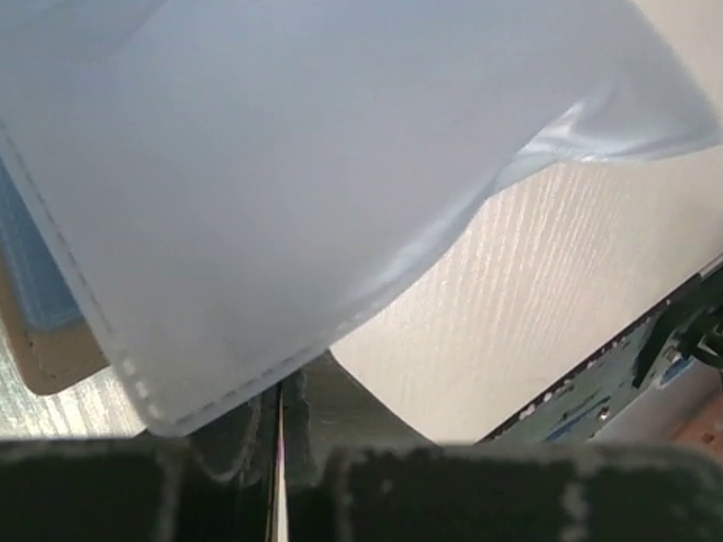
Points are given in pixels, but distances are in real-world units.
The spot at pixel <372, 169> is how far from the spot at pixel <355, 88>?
1.7 centimetres
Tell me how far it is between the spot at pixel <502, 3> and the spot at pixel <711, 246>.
30.7 centimetres
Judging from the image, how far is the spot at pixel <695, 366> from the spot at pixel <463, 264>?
45.5 centimetres
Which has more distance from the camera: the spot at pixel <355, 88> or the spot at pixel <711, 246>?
the spot at pixel <711, 246>
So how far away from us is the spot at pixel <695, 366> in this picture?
57.9 centimetres
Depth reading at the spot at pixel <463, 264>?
20.0 centimetres
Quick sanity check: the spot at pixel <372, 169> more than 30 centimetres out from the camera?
no
